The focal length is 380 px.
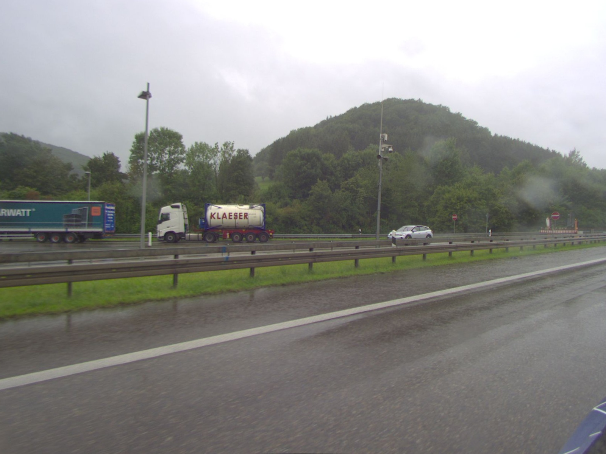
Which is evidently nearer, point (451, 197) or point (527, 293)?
point (527, 293)

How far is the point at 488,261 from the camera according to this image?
16.5 m

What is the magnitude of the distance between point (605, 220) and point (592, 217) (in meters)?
2.22

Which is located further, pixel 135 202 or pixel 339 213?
pixel 339 213

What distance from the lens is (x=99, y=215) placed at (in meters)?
36.6

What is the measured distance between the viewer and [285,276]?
9.90 meters

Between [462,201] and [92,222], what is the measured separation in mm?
47009

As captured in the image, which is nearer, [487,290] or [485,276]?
[487,290]

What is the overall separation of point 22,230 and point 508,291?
42.1 meters

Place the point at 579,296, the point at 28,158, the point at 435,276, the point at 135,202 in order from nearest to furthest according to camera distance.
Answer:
1. the point at 579,296
2. the point at 435,276
3. the point at 135,202
4. the point at 28,158

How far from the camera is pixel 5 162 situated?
255 feet

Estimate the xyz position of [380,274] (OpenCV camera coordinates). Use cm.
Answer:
(235, 140, 1150)

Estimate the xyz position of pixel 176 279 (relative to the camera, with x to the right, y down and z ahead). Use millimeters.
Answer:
(-3438, 1361, 10228)

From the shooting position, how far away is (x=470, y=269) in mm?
12239

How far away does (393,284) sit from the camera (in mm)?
9306

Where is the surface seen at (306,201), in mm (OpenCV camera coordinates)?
(870, -5307, 79791)

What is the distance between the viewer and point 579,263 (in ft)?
48.4

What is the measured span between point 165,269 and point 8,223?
37.2 meters

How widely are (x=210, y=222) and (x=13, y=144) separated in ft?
216

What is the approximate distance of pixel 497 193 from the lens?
5789 centimetres

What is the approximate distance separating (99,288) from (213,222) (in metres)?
29.5

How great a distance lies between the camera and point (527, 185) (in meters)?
57.4

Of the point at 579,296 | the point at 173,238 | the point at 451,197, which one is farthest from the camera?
the point at 451,197
